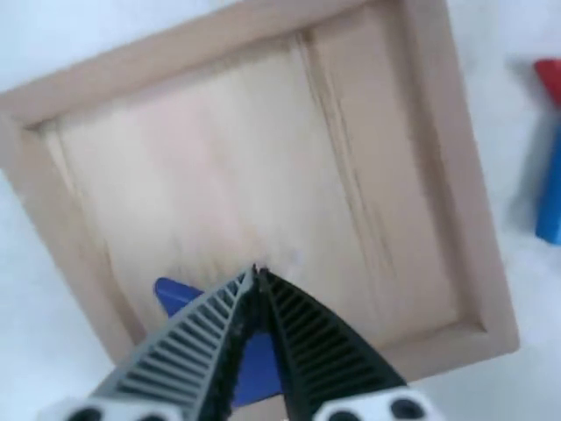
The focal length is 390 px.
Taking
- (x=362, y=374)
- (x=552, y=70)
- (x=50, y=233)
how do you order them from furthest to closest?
1. (x=50, y=233)
2. (x=552, y=70)
3. (x=362, y=374)

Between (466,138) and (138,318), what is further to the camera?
(138,318)

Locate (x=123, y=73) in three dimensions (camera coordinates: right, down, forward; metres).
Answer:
(-0.047, -0.042, 0.120)

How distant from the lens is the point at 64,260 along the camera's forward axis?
0.137 metres

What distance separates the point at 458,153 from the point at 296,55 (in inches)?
2.28

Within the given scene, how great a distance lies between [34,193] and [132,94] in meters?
0.047

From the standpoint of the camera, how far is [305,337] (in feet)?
0.318

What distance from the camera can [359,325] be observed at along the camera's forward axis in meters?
0.144

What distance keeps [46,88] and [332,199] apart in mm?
96

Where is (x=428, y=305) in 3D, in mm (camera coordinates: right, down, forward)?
(52, 33, 141)

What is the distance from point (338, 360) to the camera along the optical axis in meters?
0.090

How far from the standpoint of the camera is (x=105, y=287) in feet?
0.463

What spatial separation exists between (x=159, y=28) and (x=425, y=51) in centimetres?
7.8

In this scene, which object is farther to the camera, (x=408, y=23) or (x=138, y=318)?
(x=138, y=318)

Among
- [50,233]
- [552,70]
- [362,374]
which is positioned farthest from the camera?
[50,233]

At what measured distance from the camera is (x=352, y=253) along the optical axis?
136mm

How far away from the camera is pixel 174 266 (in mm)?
139

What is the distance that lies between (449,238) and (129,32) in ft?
0.390

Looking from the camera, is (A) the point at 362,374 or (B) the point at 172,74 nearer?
(A) the point at 362,374

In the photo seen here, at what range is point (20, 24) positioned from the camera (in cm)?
11.6

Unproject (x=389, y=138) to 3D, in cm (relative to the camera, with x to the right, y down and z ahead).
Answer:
(3.4, -2.3, 12.4)

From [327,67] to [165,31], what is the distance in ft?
0.160

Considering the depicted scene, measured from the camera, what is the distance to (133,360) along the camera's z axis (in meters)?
0.088
